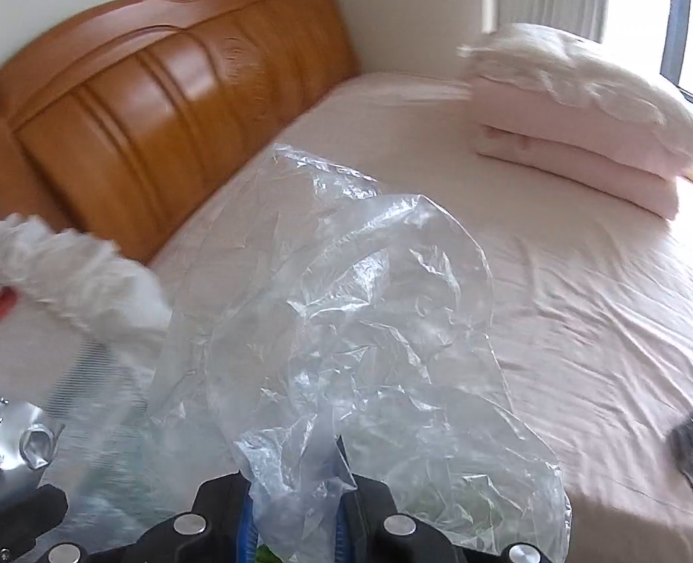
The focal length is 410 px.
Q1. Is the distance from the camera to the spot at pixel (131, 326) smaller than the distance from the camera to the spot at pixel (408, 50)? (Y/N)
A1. Y

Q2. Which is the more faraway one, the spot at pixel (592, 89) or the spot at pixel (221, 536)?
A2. The spot at pixel (592, 89)

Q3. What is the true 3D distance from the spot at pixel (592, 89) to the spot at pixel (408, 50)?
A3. Approximately 902 mm

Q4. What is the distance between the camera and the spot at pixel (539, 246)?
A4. Approximately 826 mm

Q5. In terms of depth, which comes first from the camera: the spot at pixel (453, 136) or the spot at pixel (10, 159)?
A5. The spot at pixel (10, 159)

